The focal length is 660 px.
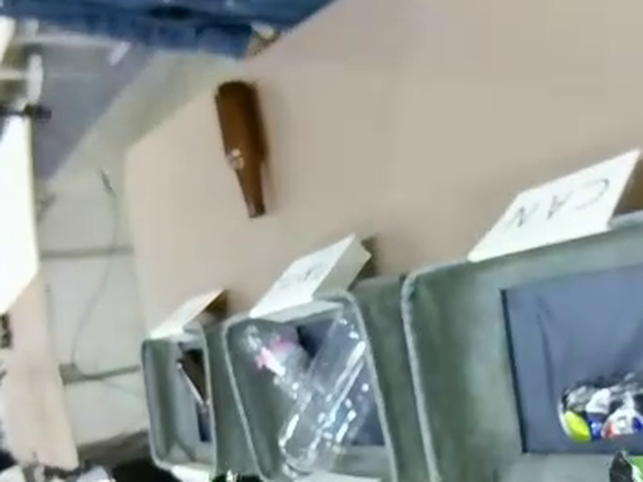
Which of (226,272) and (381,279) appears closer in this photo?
(381,279)

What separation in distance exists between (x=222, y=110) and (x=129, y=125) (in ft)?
9.584

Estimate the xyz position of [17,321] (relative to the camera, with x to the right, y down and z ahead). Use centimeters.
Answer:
(-112.6, 26.3, 227.4)

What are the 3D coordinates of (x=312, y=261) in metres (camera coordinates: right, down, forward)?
(-0.011, 0.023, 0.777)

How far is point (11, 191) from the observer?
2260mm

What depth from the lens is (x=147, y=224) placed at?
4.144ft

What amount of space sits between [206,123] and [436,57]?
1.619 feet

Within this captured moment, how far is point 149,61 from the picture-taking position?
3.417 meters

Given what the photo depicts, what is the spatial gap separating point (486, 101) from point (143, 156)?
2.686 feet

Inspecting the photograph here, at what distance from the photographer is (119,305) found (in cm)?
363.8

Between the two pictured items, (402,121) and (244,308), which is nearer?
(402,121)

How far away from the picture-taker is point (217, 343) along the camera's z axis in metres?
0.908

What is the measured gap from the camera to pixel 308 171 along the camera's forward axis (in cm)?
85.3

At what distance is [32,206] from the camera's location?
6.730 ft

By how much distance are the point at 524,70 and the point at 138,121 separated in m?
3.215

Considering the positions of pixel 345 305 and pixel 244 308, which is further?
pixel 244 308

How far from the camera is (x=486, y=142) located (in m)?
0.627

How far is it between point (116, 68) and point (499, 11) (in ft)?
11.646

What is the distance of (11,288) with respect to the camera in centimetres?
231.5

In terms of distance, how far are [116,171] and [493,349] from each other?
3520mm

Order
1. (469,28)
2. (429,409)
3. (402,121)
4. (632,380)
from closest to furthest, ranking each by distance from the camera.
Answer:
(632,380) → (429,409) → (469,28) → (402,121)

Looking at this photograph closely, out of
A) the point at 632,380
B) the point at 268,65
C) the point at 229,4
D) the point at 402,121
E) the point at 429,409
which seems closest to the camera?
the point at 632,380

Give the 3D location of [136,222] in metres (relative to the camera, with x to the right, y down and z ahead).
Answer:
(-0.372, -0.043, 1.310)
